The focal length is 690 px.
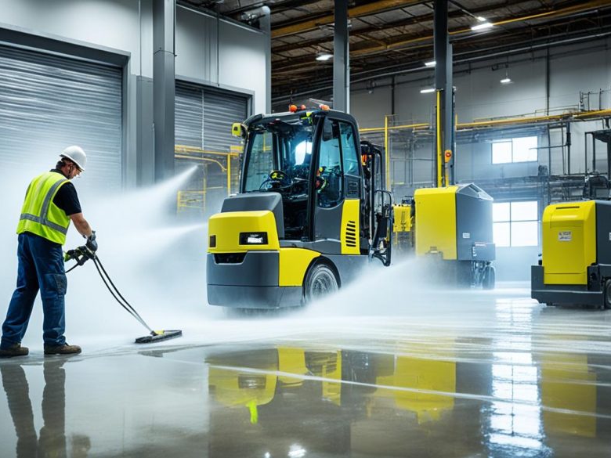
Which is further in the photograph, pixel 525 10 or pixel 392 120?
pixel 392 120

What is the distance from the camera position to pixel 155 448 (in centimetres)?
274

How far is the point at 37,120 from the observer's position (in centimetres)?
1130

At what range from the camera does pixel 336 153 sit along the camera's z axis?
928 cm

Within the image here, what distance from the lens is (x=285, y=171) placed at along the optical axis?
951 cm

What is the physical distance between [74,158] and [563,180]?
20796mm

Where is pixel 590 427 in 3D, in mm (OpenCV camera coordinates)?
(1272, 886, 3108)

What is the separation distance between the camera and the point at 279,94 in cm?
3104

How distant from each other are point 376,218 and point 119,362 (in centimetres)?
585

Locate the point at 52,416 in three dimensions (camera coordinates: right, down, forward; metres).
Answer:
(-1.25, 0.92, 3.35)

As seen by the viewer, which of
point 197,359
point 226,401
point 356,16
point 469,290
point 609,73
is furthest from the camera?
point 609,73

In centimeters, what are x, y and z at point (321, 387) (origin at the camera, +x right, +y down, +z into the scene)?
(9, 94, 406)

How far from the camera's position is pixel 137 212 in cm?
1137

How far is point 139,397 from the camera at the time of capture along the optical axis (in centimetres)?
382

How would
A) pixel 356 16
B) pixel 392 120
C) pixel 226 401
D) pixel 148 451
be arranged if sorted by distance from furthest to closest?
pixel 392 120, pixel 356 16, pixel 226 401, pixel 148 451

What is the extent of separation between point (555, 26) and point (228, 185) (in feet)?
44.1

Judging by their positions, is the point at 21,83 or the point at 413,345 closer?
the point at 413,345

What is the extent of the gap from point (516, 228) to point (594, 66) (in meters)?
6.13

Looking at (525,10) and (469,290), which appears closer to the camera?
(469,290)

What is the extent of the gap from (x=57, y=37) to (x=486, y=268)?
11.0 meters

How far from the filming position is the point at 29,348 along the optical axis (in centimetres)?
624

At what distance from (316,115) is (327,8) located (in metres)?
12.0

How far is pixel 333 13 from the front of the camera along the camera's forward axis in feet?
66.8
